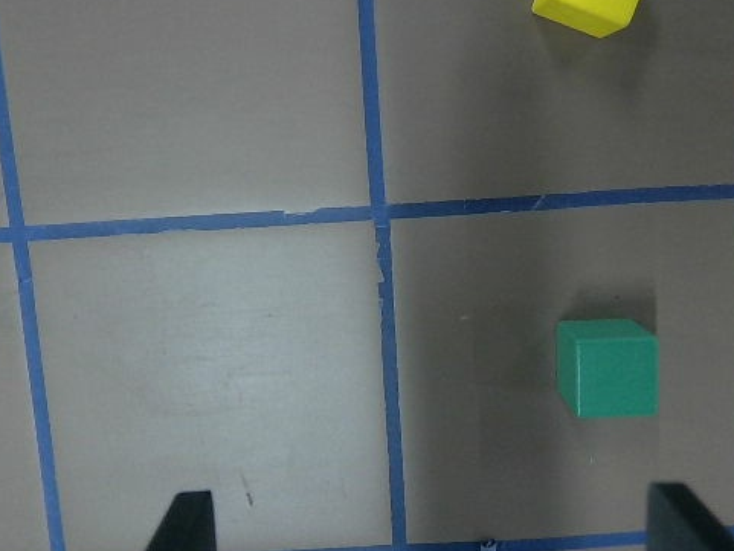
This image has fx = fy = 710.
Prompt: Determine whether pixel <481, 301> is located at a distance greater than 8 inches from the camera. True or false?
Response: true

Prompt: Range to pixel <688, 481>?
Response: 19.4 inches

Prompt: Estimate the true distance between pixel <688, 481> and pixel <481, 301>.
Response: 7.6 inches

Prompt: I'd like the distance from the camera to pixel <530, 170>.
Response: 18.0 inches

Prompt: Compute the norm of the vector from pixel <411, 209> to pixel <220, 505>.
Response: 9.6 inches

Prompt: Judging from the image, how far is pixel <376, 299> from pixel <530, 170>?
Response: 5.2 inches

